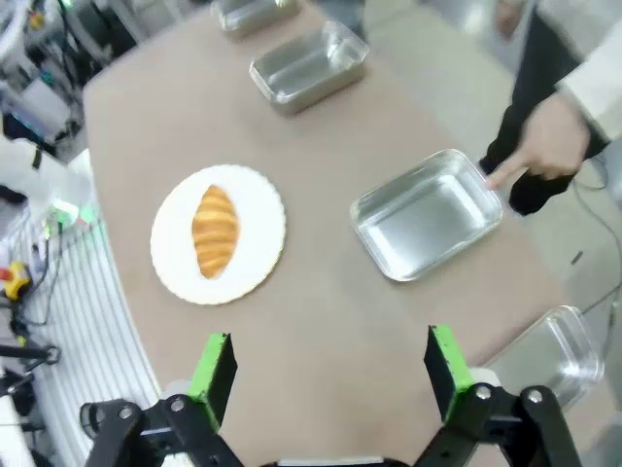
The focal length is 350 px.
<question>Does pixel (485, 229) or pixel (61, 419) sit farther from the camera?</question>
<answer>pixel (61, 419)</answer>
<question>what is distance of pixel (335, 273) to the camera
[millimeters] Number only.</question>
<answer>485</answer>
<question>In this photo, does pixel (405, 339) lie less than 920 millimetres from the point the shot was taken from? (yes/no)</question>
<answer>yes</answer>
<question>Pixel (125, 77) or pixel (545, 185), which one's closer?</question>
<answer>pixel (125, 77)</answer>
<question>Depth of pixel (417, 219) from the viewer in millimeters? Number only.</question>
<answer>486</answer>
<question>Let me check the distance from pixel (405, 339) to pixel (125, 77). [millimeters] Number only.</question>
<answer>818</answer>
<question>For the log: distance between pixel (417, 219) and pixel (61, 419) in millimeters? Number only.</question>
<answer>913</answer>
